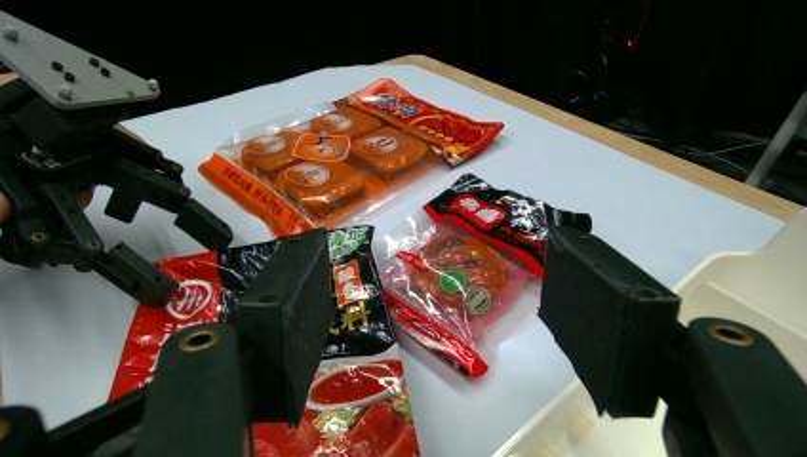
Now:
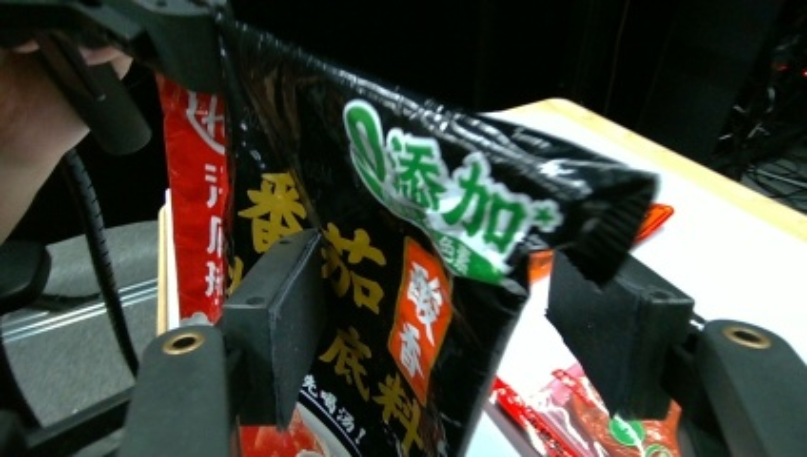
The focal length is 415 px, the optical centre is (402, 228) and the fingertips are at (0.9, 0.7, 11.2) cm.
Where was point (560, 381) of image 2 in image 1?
[402, 259]
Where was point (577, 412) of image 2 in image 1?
[415, 278]
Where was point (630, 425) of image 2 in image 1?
[455, 277]
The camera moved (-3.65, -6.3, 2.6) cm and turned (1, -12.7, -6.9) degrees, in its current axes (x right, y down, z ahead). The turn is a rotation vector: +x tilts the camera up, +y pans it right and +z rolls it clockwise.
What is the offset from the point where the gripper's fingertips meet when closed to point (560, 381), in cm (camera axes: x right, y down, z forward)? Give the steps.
Same point in image 1: (402, 259)
Lens distortion: small
Corrected for the turn = (402, 259) rotated by (-1, 12.7, 6.9) degrees = (491, 273)
Disparity in y = 273 - 381 = -108 px
Pixels from centre = 273 - 228 = 45 px
Depth = (focal length * move down - pixels from centre * move ahead) / disparity = (415 * (-6.3) - 45 * 2.6) / (-108) = (-2614.5 - 117) / (-108) = -2731.5 / (-108) = 25.3 cm
Right of the camera = (x - centre x) * depth / focal length = (560 - 402) * 25.3 / 415 = 9.6 cm
Down from the camera = (y - centre y) * depth / focal length = (381 - 228) * 25.3 / 415 = 9.3 cm
From the fingertips = (right, down, depth) - fingertips = (9.6, 9.3, 25.3) - (0.9, 0.7, 11.2) = (8.7, 8.6, 14.1) cm
Between the fingers? no
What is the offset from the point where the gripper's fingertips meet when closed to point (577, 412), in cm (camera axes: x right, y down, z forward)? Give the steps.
Same point in image 1: (415, 278)
Lens distortion: small
Corrected for the turn = (415, 278) rotated by (-1, 12.7, 6.9) degrees = (502, 294)
Disparity in y = 294 - 412 = -118 px
Pixels from centre = 294 - 228 = 66 px
Depth = (focal length * move down - pixels from centre * move ahead) / disparity = (415 * (-6.3) - 66 * 2.6) / (-118) = (-2614.5 - 171.6) / (-118) = -2786.1 / (-118) = 23.6 cm
Right of the camera = (x - centre x) * depth / focal length = (577 - 402) * 23.6 / 415 = 10.0 cm
Down from the camera = (y - centre y) * depth / focal length = (412 - 228) * 23.6 / 415 = 10.5 cm
From the fingertips = (right, down, depth) - fingertips = (10.0, 10.5, 23.6) - (0.9, 0.7, 11.2) = (9.1, 9.8, 12.4) cm
Between the fingers? no
